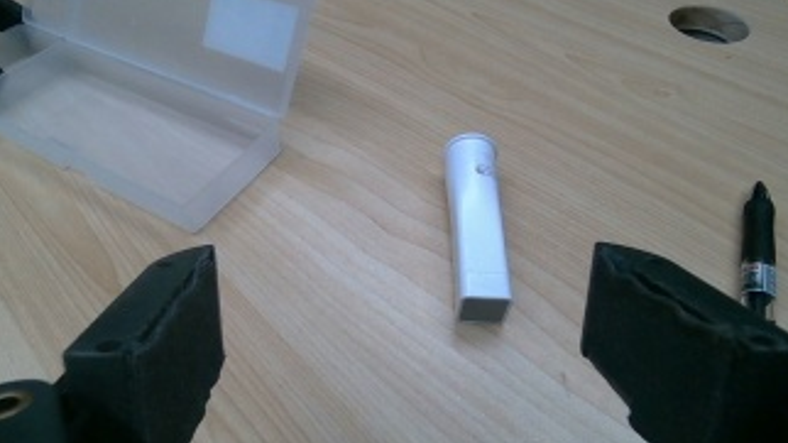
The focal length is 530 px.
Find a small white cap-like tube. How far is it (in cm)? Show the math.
Location: (475, 231)
Edge pixels: (452, 230), (503, 226)
Apparent span = √((503 − 452)² + (230 − 226)²) = 51 px
True span ≈ 2.1 cm
Depth = focal length × true span / apparent span = 530 × 2.1 / 51 = 21.8 cm
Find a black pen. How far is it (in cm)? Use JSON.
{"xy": [757, 243], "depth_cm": 22.3}
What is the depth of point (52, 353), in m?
0.206
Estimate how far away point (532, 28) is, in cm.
35.3
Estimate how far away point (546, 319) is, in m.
0.211
